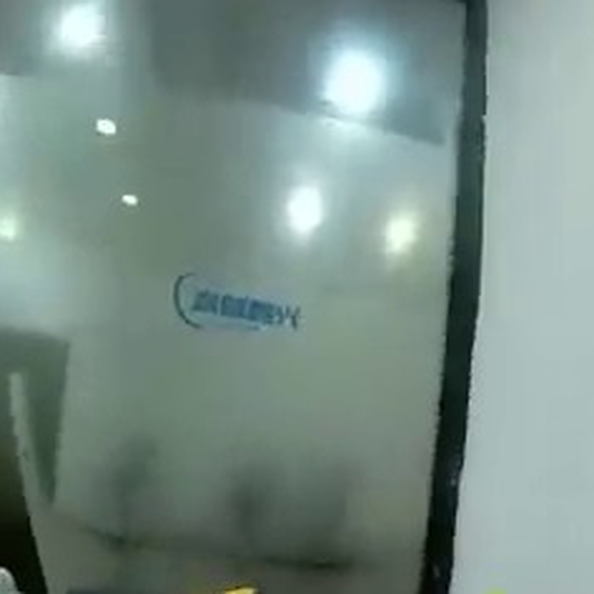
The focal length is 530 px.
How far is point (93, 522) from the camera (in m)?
0.848
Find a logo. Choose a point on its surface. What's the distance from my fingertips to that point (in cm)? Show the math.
Where the fingertips would meet: at (424, 569), depth ≈ 12.8 cm
Logo: at (204, 307), depth ≈ 95.6 cm
Forward = object depth - fingertip depth = 95.6 - 12.8 = 82.8 cm
Right of the fingertips ≈ -34.1 cm
Down from the fingertips ≈ -14.2 cm
Distance = sqrt(forward^2 + right^2 + down^2) = sqrt(82.8^2 + (-34.1)^2 + (-14.2)^2) = 90.7 cm
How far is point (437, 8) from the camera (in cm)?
122.3
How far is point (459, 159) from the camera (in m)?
1.151
